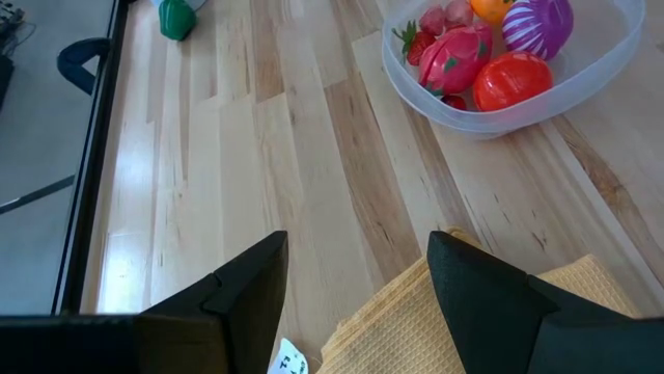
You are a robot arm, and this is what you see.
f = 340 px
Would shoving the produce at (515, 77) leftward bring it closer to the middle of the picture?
yes
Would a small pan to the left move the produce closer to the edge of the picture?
yes
